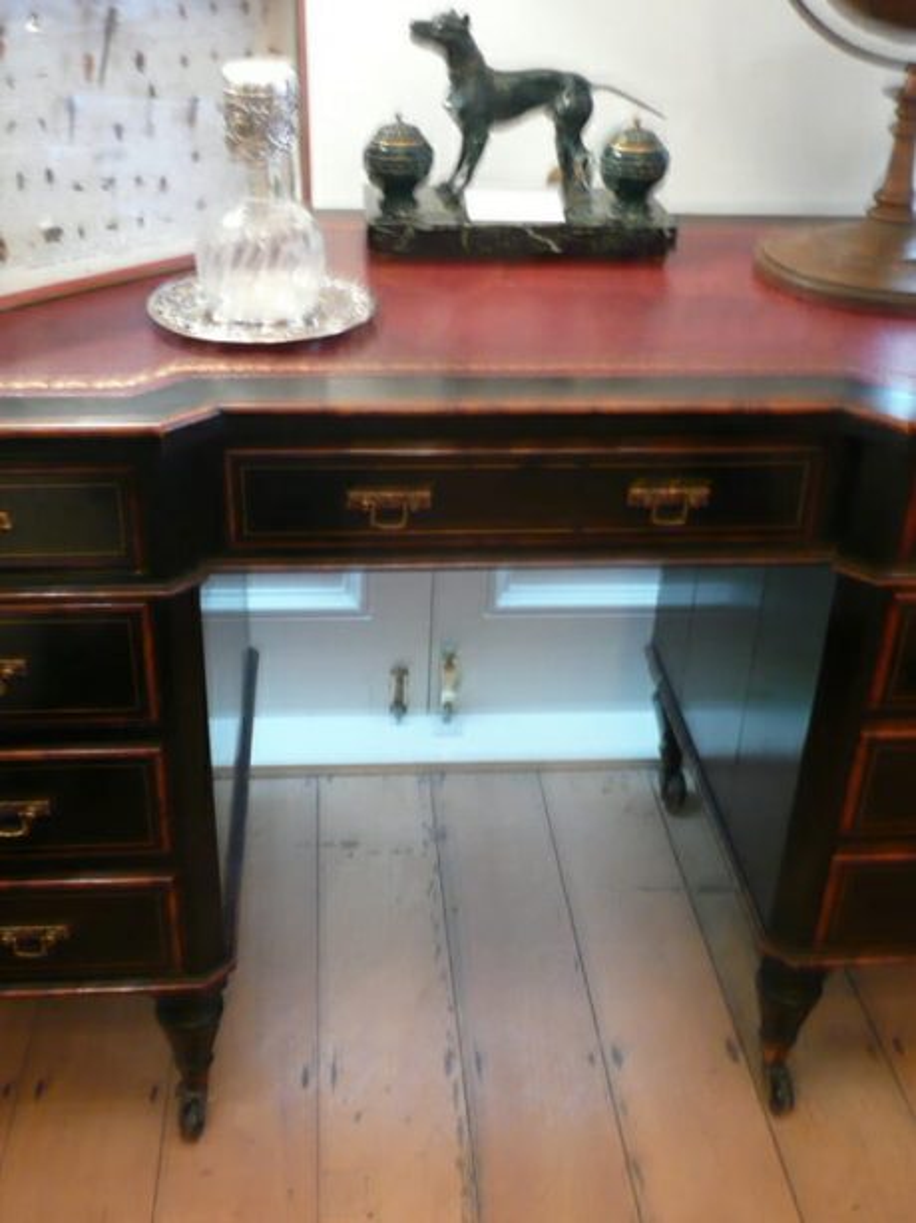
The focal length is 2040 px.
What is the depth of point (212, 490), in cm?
200.3
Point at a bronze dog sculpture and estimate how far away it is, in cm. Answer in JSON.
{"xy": [508, 102], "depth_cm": 229.2}
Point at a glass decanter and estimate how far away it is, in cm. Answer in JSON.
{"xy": [267, 210], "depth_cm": 208.4}
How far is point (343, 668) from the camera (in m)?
2.894
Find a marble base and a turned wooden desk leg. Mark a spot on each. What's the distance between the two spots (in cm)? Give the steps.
Marble base: at (514, 238), depth ≈ 229.2 cm
Turned wooden desk leg: at (783, 1022), depth ≈ 237.9 cm
Gap in the image plane ≈ 95.1 cm
Depth gap = 237.9 - 229.2 = 8.7 cm
Distance = √(gap in the image plane² + depth gap²) = √(95.1² + 8.7²) = 95.5 cm
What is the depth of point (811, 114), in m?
2.569
